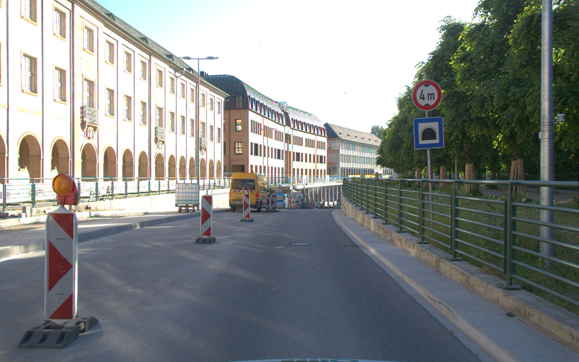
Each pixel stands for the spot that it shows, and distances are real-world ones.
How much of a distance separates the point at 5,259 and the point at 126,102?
3544 centimetres

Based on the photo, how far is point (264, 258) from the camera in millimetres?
9937

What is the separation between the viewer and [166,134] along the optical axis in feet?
167

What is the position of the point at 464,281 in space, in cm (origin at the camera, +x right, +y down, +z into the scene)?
(246, 143, 705)

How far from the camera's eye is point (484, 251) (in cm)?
691

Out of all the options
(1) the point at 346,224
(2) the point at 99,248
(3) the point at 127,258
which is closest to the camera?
(3) the point at 127,258

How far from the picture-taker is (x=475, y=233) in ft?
23.2

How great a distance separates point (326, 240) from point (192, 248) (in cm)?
388

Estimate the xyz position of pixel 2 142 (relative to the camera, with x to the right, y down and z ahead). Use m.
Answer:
(-15.69, -1.82, 26.21)

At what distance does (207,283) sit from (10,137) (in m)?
24.1

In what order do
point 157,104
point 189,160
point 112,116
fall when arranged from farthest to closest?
point 189,160, point 157,104, point 112,116

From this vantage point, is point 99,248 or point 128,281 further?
point 99,248

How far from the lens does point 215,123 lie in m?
68.6

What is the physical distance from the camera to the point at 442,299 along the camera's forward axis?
611cm

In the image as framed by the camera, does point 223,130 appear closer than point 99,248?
No

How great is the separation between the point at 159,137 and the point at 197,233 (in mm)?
35684

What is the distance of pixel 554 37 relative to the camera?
262 inches

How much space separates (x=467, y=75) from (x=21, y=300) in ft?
68.5

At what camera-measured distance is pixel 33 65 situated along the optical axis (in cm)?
2909

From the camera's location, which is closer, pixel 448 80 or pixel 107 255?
pixel 107 255

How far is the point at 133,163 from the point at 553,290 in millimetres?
41866

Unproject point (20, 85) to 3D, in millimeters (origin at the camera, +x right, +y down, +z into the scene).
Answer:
(-15456, -4951, 27473)

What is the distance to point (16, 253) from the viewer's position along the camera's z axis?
961 cm
